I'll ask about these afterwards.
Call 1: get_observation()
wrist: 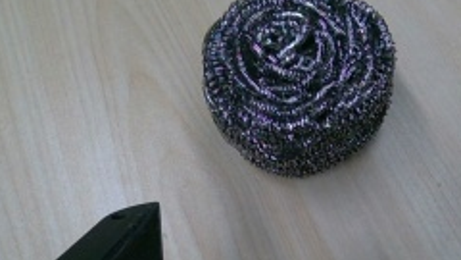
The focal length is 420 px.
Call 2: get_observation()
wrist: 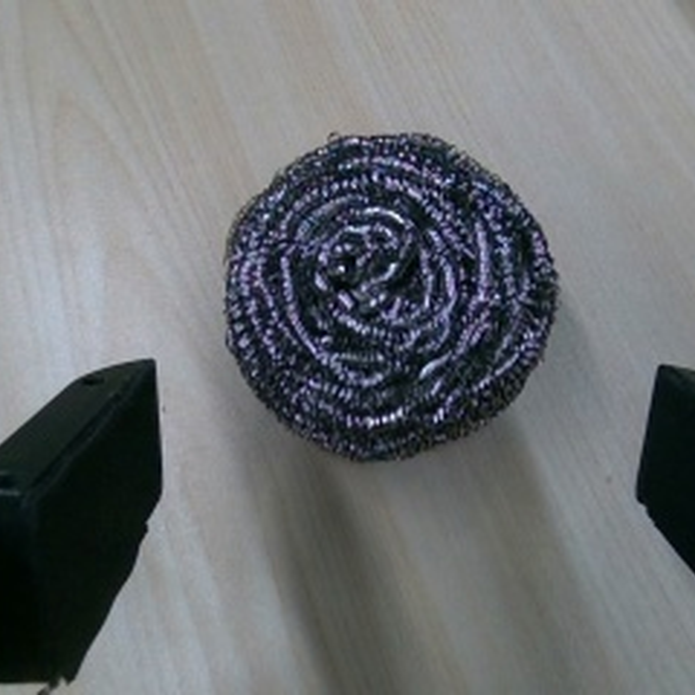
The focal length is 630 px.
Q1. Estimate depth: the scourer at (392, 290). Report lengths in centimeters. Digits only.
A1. 10.2

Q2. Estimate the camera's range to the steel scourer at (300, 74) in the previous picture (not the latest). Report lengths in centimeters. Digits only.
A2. 11.4

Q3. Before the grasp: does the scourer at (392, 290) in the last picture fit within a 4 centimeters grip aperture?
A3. No

